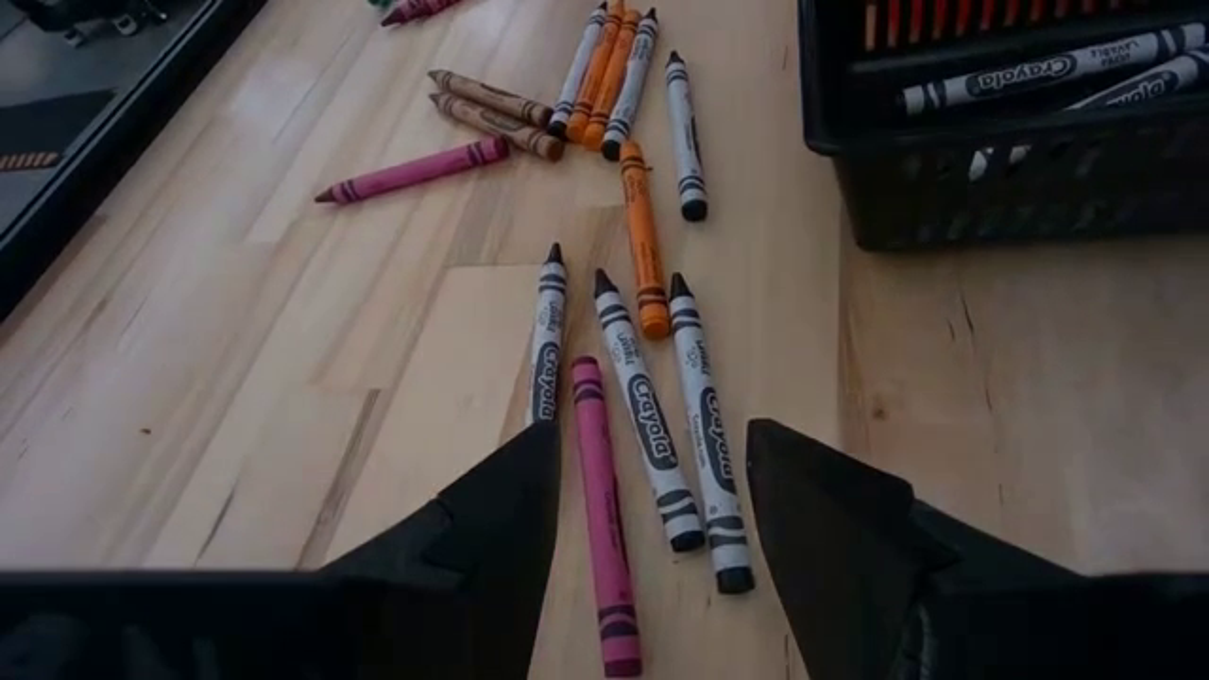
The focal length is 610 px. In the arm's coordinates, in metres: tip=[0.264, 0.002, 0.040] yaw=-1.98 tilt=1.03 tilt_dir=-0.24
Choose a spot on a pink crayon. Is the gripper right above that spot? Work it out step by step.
Pink crayon: at (484, 152)
Spot straight below the gripper: (701, 535)
Gap right in the image ≈ -0.073 m
Gap up in the image ≈ 0.163 m
Image right, in the arm's axes = (cos(yaw), sin(yaw)) = (cos(-1.98), sin(-1.98)) = (-0.398, -0.917)
Image up, in the arm's axes = (-sin(yaw), cos(yaw)) = (0.917, -0.398)
Move = gap right * image right + gap up * image up = -0.073 * (-0.398, -0.917) + 0.163 * (0.917, -0.398) = (0.179, 0.002) m
Target = tip + move = (0.264, 0.002) + (0.179, 0.002) = (0.443, 0.004) m
Distance to move = sqrt(0.179^2 + 0.002^2) = 0.179 m
Lined up (within 0.02 m)? 0.179 >= 0.02, so no
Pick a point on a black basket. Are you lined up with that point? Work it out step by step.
Black basket: at (1109, 178)
Spot straight below the gripper: (701, 535)
Gap right in the image ≈ 0.100 m
Gap up in the image ≈ 0.058 m
Image right, in the arm's axes = (cos(yaw), sin(yaw)) = (cos(-1.98), sin(-1.98)) = (-0.398, -0.917)
Image up, in the arm's axes = (-sin(yaw), cos(yaw)) = (0.917, -0.398)
Move = gap right * image right + gap up * image up = 0.100 * (-0.398, -0.917) + 0.058 * (0.917, -0.398) = (0.013, -0.115) m
Target = tip + move = (0.264, 0.002) + (0.013, -0.115) = (0.277, -0.113) m
Distance to move = sqrt(0.013^2 + (-0.115)^2) = 0.116 m
Lined up (within 0.02 m)? 0.116 >= 0.02, so no
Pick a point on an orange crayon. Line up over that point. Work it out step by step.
Orange crayon: at (639, 214)
Spot straight below the gripper: (701, 535)
Gap right in the image ≈ -0.010 m
Gap up in the image ≈ 0.106 m
Image right, in the arm's axes = (cos(yaw), sin(yaw)) = (cos(-1.98), sin(-1.98)) = (-0.398, -0.917)
Image up, in the arm's axes = (-sin(yaw), cos(yaw)) = (0.917, -0.398)
Move = gap right * image right + gap up * image up = -0.010 * (-0.398, -0.917) + 0.106 * (0.917, -0.398) = (0.101, -0.033) m
Target = tip + move = (0.264, 0.002) + (0.101, -0.033) = (0.365, -0.031) m
Distance to move = sqrt(0.101^2 + (-0.033)^2) = 0.106 m
Lined up already (within 0.02 m)? 0.106 >= 0.02, so no
